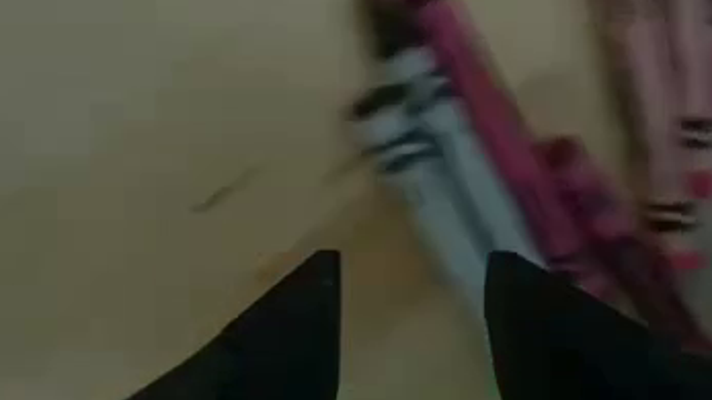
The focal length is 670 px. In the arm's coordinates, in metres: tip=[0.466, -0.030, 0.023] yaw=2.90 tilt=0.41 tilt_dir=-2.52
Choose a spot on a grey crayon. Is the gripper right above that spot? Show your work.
Grey crayon: pixel (427, 173)
Where the gripper would land: (384, 264)
Error right in the image ≈ 0.006 m
Error up in the image ≈ 0.017 m
Image right, in the arm's axes = (cos(yaw), sin(yaw)) = (cos(2.90), sin(2.90)) = (-0.971, 0.239)
Image up, in the arm's axes = (-sin(yaw), cos(yaw)) = (-0.239, -0.971)
Move = error right * image right + error up * image up = 0.006 * (-0.971, 0.239) + 0.017 * (-0.239, -0.971) = (-0.010, -0.015) m
Goal = tip + move = (0.466, -0.030) + (-0.010, -0.015) = (0.456, -0.045) m
Distance to move = sqrt((-0.010)^2 + (-0.015)^2) = 0.018 m
Lined up (within 0.02 m)? 0.018 < 0.02, so yes
